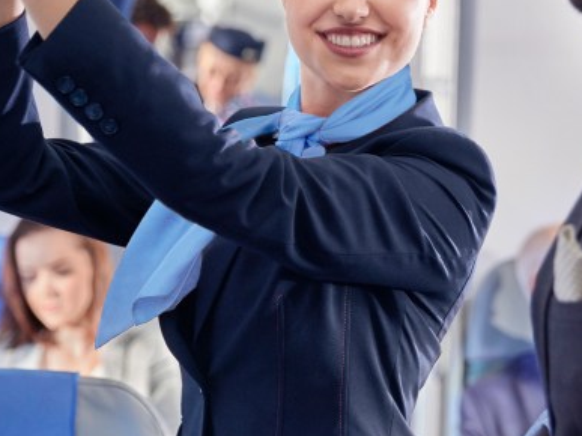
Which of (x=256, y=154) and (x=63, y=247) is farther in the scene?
(x=63, y=247)

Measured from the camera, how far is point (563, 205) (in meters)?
5.41

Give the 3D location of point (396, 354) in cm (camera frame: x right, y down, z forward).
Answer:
(12, 16, 158)

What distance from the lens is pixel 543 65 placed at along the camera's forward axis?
5339 mm

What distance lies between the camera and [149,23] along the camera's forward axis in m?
5.94

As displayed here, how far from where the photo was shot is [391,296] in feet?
5.18

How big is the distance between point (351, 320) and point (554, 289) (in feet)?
1.63

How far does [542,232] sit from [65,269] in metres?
1.67

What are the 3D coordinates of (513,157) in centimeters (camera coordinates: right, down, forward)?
(89, -24, 534)

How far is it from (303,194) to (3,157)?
0.38 metres

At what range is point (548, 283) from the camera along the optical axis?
110 cm

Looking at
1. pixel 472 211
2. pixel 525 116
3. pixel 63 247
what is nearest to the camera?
pixel 472 211

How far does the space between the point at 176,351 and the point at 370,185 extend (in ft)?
1.10

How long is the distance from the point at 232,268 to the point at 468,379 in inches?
128

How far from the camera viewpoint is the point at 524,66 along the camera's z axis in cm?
534

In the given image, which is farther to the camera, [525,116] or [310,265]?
[525,116]

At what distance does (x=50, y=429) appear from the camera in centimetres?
210

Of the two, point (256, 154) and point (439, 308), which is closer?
point (256, 154)

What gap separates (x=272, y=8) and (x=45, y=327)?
1321cm

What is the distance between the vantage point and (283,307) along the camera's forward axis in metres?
1.56

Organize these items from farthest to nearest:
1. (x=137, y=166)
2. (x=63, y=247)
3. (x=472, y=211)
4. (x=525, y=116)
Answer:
(x=525, y=116) > (x=63, y=247) > (x=472, y=211) > (x=137, y=166)

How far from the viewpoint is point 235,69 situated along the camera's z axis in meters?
6.02

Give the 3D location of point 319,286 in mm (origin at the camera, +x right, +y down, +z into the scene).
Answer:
(33, 78, 1560)
